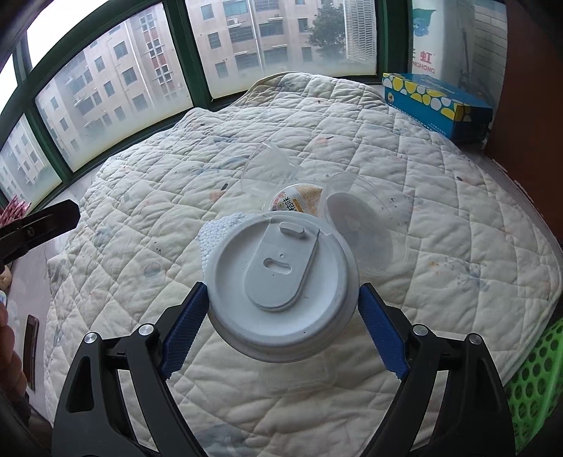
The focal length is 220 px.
Not the pixel distance, the real one: how far is pixel x=133, y=150 from pixel x=238, y=73?
a) 79 mm
b) 784 mm
c) 366 mm
d) 170 mm
c) 366 mm
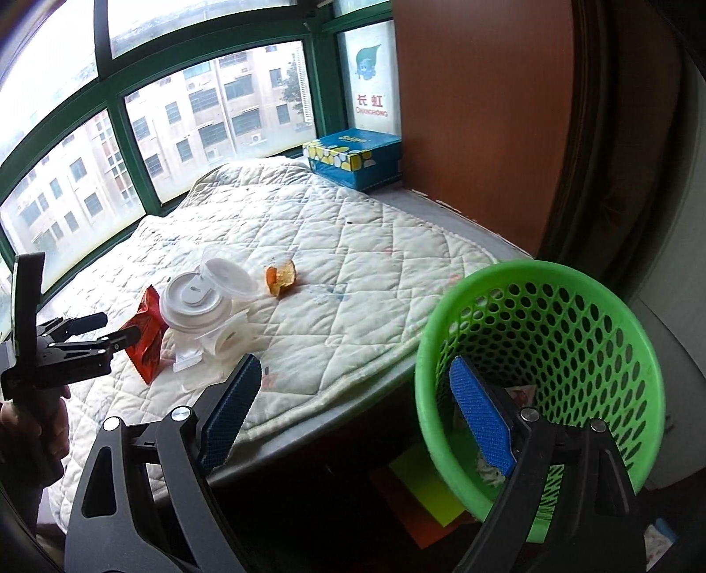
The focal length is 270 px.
Not the pixel distance, the real one: how far is pixel x=144, y=163 from pixel x=485, y=144?
a) 1638 mm
b) 832 mm
c) 215 mm
d) 423 mm
b) 832 mm
